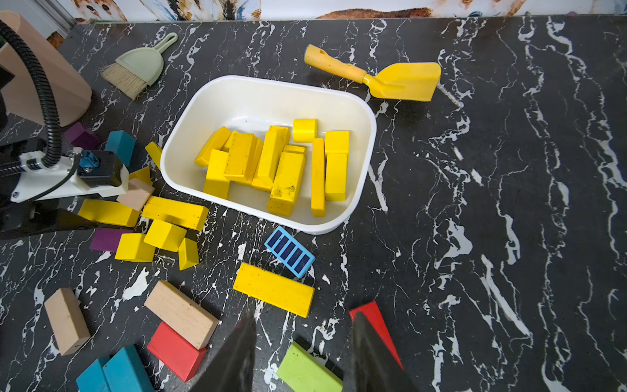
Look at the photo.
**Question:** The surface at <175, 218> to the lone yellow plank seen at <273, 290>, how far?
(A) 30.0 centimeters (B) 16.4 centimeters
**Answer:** B

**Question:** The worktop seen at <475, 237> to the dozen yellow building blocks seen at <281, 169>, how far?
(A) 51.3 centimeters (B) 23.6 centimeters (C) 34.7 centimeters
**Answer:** B

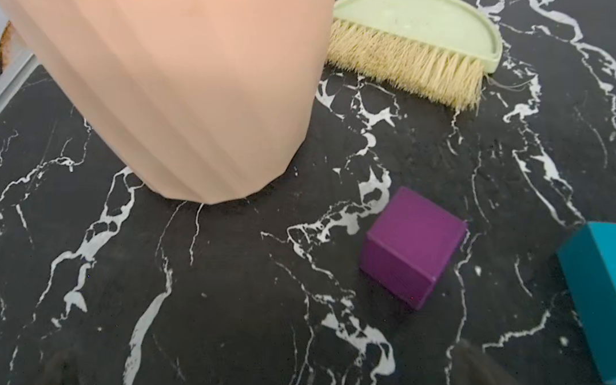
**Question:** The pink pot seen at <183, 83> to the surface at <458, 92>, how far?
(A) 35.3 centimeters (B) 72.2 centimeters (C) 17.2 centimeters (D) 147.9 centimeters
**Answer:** C

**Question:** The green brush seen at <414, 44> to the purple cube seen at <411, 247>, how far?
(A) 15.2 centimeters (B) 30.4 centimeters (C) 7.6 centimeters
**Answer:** A

